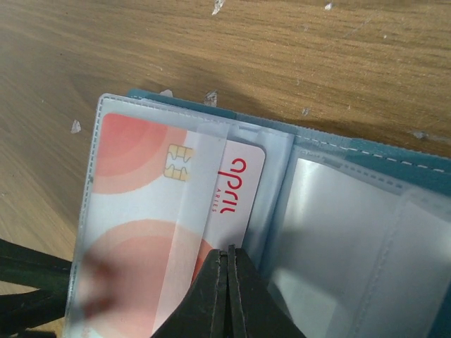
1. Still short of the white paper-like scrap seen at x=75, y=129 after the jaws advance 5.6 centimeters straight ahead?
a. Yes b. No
a
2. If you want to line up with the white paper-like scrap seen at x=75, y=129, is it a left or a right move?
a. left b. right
a
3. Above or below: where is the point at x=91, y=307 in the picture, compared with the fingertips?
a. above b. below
b
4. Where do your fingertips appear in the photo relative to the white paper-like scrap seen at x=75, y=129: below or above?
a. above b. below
b
